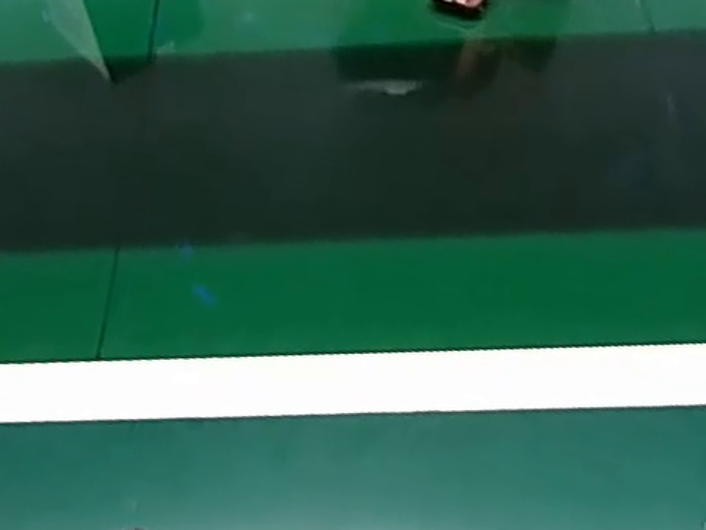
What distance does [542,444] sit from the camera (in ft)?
1.610

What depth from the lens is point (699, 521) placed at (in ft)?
1.518

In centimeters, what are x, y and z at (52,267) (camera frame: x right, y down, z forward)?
(-20.0, 0.3, 57.2)

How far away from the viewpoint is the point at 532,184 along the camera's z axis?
0.755 m

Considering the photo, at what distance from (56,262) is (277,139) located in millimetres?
495

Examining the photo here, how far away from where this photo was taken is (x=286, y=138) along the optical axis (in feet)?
3.401

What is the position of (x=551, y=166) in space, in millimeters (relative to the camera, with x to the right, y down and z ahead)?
(165, -80, 751)

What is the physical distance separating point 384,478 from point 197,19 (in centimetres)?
63.4

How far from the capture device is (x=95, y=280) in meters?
0.572

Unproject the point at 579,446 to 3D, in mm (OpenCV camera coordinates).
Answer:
(126, 103, 491)

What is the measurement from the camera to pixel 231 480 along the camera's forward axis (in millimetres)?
479

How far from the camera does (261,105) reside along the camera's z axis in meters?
1.056

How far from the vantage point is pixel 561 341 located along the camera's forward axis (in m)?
0.544

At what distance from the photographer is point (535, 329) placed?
0.552 meters
